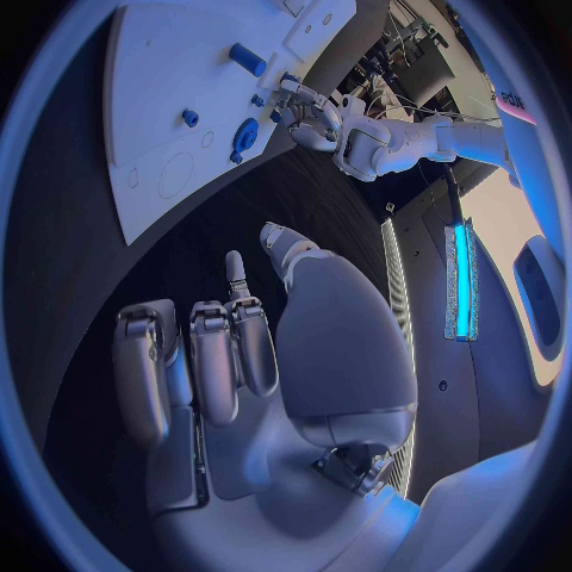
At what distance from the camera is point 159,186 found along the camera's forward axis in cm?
16.0

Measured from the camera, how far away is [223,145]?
0.231 m

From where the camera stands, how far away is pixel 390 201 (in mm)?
2188

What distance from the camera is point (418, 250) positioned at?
158.1 centimetres

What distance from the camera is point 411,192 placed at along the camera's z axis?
6.600 feet

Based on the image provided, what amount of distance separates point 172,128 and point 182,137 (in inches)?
1.53

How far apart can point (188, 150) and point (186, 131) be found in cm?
4.4

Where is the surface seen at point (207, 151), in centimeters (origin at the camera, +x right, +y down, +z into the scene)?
(-11.7, -17.1, 20.7)

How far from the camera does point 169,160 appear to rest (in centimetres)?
14.8

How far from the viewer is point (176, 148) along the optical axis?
0.146 metres

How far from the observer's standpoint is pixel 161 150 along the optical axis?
0.415ft

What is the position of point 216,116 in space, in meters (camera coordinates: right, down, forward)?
(-0.087, -0.180, 0.157)

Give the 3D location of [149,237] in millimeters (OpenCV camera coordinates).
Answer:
(-231, -67, 220)

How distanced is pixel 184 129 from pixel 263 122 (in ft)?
0.755

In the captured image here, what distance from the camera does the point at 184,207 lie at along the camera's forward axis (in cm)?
27.5
